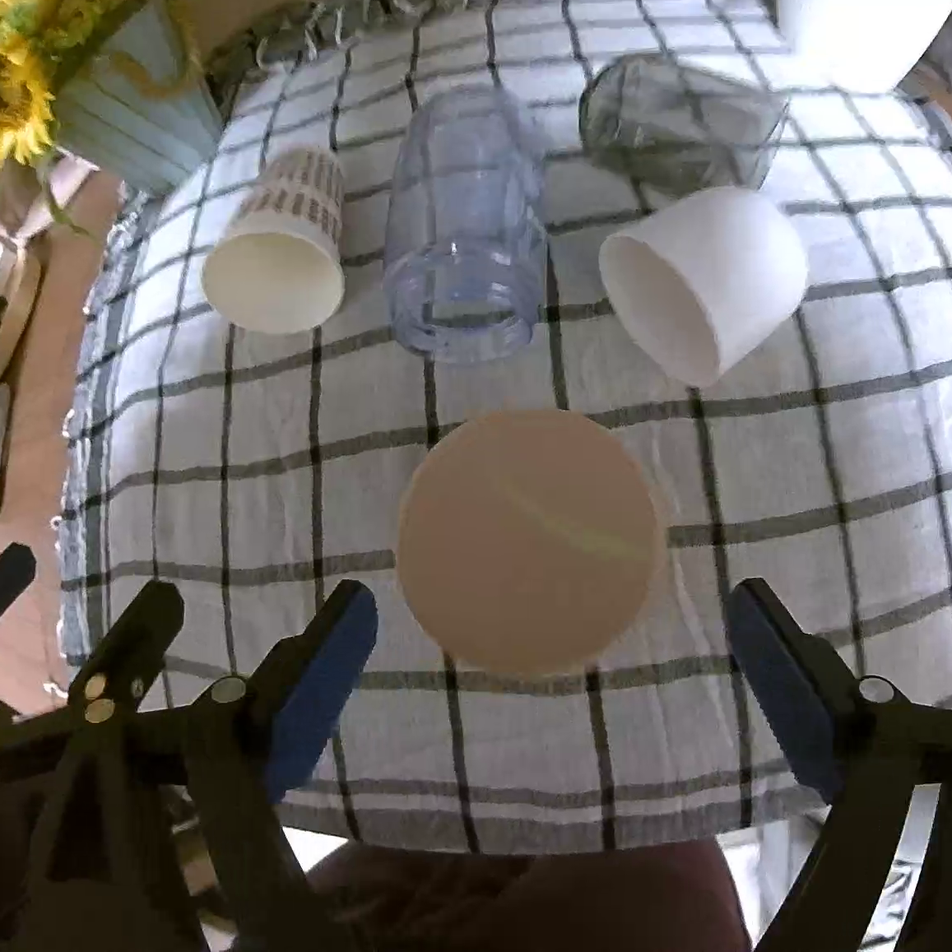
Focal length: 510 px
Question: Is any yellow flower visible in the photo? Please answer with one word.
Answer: Yes

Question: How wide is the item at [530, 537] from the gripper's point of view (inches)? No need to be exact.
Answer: 2 in.

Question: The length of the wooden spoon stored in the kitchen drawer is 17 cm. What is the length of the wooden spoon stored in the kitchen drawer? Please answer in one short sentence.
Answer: The wooden spoon is 17 cm long.

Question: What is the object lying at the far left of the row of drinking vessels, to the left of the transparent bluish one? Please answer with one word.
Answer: Cup

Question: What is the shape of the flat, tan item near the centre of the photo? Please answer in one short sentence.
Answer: The flat, tan item is round.

